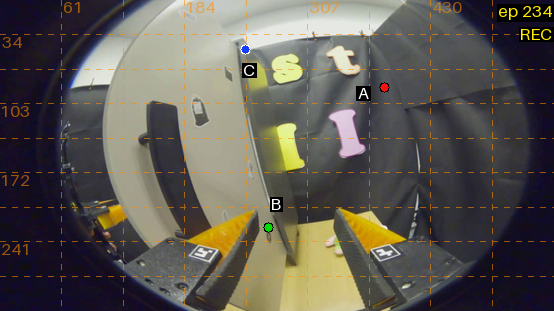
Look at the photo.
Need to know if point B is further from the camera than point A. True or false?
False
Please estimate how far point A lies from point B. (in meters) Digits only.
1.061
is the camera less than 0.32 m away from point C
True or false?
False
